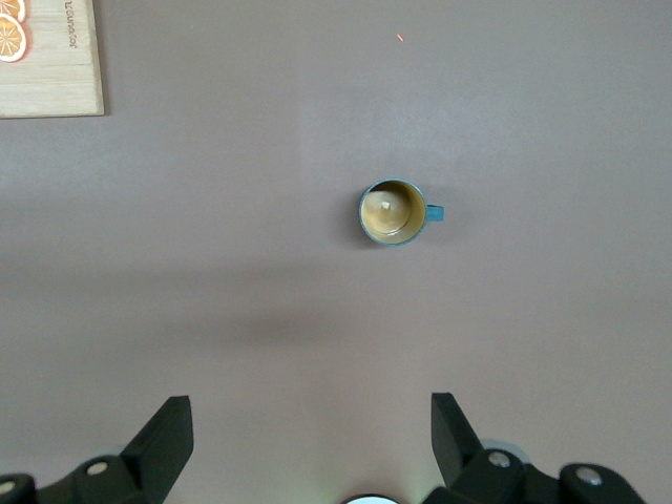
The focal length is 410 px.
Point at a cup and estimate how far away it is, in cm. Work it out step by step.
Pixel: (395, 212)
Opposite edges: (365, 230), (421, 193)
Span in pixels = sqrt((421 - 365)^2 + (230 - 193)^2) = 67 px
Physical span: about 9.4 cm
Depth = focal length * physical span / span in pixels = 410 * 9.4 / 67 = 57.5 cm
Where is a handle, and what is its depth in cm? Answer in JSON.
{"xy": [435, 212], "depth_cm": 56.1}
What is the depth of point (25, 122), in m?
0.57
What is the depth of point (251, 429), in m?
0.64
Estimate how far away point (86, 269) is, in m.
0.60
